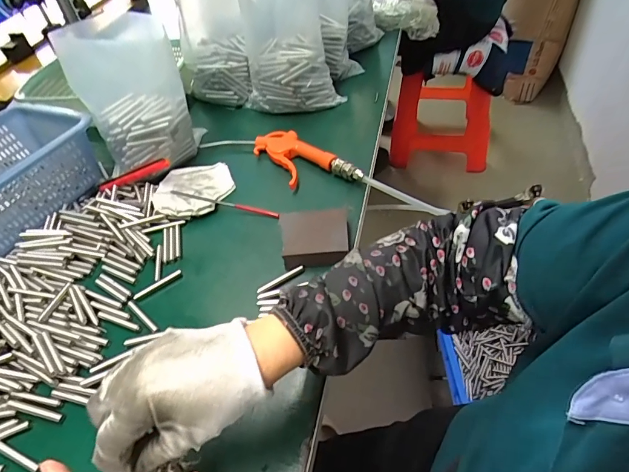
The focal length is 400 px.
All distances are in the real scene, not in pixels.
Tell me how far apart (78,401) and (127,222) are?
0.780ft

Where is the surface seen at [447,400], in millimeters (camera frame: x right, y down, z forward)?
(341, 422, 1027)

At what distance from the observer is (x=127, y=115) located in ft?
1.850

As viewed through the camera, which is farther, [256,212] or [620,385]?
[256,212]

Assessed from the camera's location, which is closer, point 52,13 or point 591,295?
point 591,295

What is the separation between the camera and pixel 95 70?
550 mm

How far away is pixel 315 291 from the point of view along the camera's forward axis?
11.37 inches

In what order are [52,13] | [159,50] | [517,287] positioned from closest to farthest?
[517,287]
[159,50]
[52,13]

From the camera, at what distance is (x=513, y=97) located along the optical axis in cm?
221.9

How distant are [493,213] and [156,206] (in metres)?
0.424

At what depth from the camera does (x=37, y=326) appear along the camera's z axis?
0.434m

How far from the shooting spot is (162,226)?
54.0cm

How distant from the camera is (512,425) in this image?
0.264 meters

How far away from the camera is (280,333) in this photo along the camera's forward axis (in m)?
0.273

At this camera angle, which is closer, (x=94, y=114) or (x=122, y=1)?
(x=94, y=114)

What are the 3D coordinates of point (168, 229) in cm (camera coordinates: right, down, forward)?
(-19.6, -0.9, 53.5)

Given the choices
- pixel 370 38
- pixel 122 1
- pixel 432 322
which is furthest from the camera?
pixel 122 1

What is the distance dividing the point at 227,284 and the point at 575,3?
2432 mm

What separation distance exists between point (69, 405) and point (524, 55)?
7.692ft

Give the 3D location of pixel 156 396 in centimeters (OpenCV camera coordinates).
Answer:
(-9.4, 9.5, 23.7)

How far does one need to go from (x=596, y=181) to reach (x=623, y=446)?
1.836 meters

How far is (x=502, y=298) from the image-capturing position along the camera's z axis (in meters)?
0.278

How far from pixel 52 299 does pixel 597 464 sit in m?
0.524
